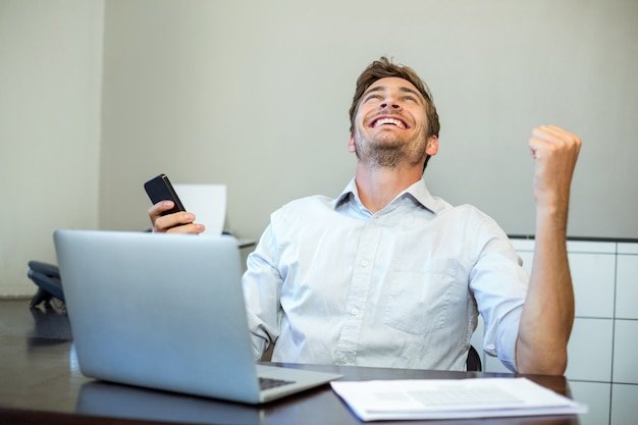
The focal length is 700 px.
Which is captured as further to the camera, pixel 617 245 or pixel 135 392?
pixel 617 245

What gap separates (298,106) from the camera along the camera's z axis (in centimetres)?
321

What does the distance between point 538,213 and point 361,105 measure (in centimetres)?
86

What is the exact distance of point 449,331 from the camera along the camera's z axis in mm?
1643

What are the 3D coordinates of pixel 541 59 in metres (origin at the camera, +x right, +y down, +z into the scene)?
(0.95, -0.65, 2.97)

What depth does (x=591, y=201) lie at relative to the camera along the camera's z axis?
2.90m

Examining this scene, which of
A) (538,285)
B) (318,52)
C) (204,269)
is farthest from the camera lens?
(318,52)

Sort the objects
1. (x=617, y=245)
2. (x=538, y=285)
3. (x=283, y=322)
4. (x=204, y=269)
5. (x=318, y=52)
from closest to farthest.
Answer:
(x=204, y=269), (x=538, y=285), (x=283, y=322), (x=617, y=245), (x=318, y=52)

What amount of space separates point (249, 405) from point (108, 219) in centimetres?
267

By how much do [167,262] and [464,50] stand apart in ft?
7.91

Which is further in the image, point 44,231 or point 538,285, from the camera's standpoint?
point 44,231

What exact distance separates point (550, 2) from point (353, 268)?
1.88 meters

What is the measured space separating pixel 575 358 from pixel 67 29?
8.46 ft

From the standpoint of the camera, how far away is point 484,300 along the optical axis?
1.57 meters

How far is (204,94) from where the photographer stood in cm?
328

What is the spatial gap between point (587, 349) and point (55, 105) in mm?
2451

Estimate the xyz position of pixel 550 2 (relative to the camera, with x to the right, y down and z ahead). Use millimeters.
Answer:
(992, -898, 2979)

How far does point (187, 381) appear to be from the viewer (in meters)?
0.93

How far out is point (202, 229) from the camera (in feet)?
4.74

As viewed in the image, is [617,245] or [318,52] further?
[318,52]

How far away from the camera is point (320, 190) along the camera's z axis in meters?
3.16

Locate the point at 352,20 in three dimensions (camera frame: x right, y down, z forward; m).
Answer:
(0.15, -0.87, 3.15)

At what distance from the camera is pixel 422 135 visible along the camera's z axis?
6.38 ft
